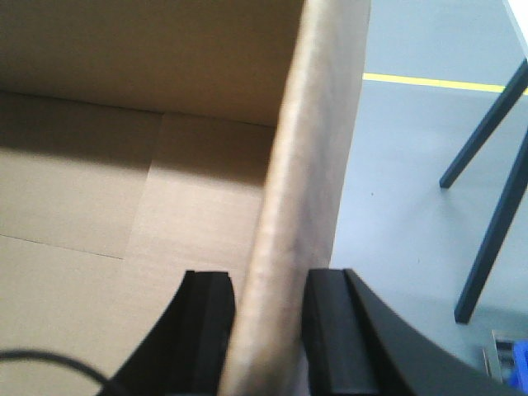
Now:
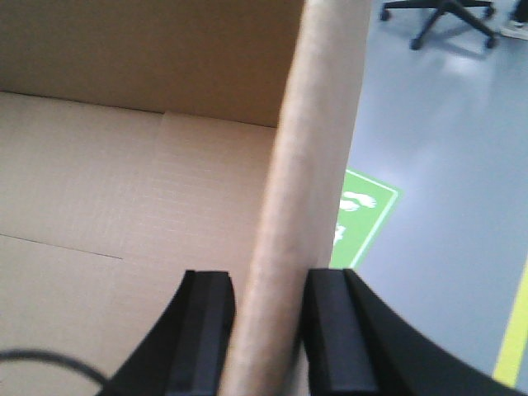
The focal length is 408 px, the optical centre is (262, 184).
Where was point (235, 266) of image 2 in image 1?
[235, 265]
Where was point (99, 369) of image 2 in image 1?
[99, 369]
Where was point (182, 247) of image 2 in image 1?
[183, 248]
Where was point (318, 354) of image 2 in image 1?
on the gripper
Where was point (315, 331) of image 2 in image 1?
on the gripper
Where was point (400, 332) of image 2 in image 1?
on the gripper
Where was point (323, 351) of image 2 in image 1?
on the gripper
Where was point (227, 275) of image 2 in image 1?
on the gripper
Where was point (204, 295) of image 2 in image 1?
on the gripper
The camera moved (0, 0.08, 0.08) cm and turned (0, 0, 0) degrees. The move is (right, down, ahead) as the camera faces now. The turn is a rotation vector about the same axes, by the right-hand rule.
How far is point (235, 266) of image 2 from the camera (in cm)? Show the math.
Match in image 1: (235, 265)
Lens distortion: small
With the camera's turn undone = (235, 265) rotated by (0, 0, 0) degrees = (235, 265)
Parallax in y = 265 - 266 = -1 px, too small to triangulate
Estimated depth ~ 30.7 cm
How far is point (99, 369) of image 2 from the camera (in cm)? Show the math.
Match in image 1: (99, 369)
Lens distortion: small
With the camera's turn undone = (99, 369) rotated by (0, 0, 0) degrees = (99, 369)
Parallax in x = 99 - 99 = 0 px, too small to triangulate
Estimated depth ~ 29.7 cm
